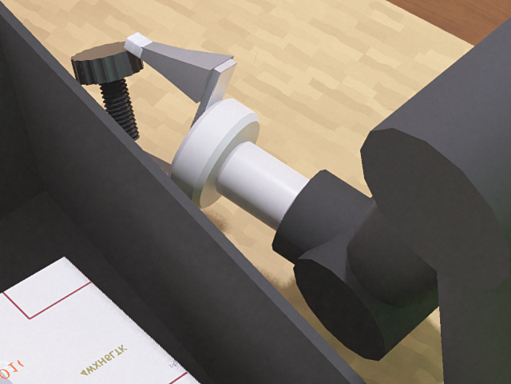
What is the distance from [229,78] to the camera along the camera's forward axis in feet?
2.701

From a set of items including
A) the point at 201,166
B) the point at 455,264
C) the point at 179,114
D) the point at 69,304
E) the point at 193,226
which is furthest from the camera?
the point at 179,114

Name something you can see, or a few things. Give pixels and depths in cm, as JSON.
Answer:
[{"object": "bolt", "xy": [110, 78], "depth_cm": 83.6}]

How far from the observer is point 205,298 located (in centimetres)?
76.2

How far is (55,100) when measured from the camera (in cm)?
78.0

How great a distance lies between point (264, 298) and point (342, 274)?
0.351 ft

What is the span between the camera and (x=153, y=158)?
0.879 meters

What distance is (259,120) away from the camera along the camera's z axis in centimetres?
99.3

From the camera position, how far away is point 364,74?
3.334 feet

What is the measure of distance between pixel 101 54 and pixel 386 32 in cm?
29.3

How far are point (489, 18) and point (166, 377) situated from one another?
4.844ft

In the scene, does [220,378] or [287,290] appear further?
[287,290]

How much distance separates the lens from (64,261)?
77.7 centimetres

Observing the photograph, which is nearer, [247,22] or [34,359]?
[34,359]

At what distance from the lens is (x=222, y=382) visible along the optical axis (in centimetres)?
85.1

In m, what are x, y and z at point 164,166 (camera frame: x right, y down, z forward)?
(-0.064, -0.018, 0.876)

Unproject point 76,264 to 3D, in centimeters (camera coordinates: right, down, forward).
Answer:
(-13.3, 5.4, 92.1)

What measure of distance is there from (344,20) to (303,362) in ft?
1.455
